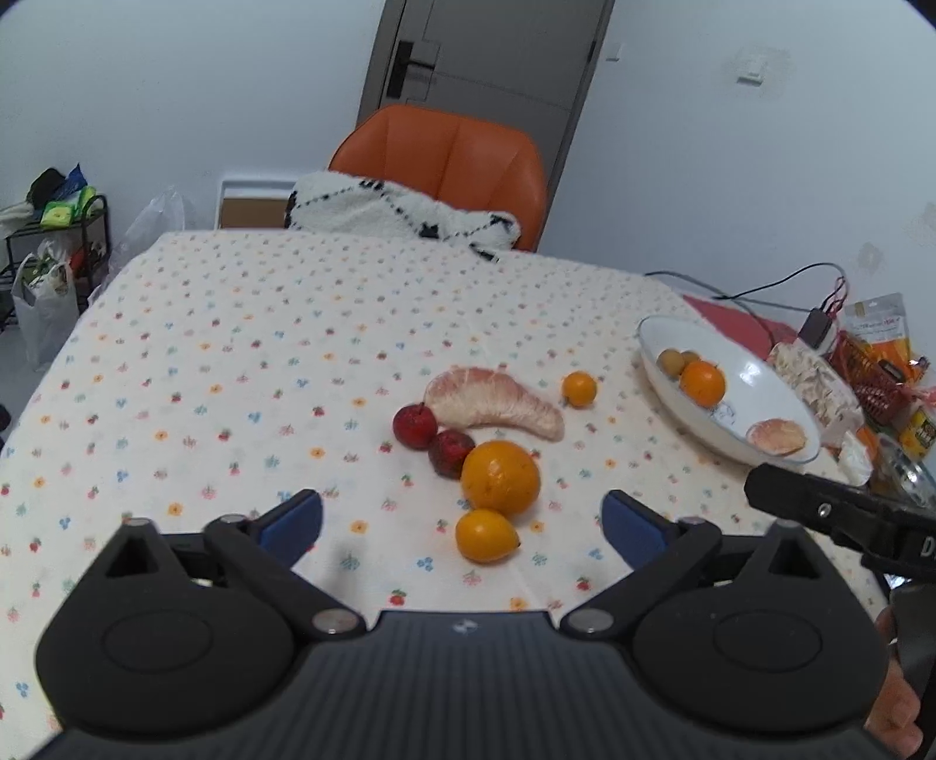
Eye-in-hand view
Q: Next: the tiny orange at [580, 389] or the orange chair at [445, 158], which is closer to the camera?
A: tiny orange
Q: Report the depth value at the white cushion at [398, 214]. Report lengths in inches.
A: 31.9
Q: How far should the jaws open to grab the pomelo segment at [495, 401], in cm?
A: 3.6
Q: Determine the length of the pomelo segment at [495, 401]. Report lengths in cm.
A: 8.8
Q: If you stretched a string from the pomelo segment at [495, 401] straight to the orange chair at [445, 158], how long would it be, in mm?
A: 826
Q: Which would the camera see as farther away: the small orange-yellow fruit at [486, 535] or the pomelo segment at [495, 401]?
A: pomelo segment
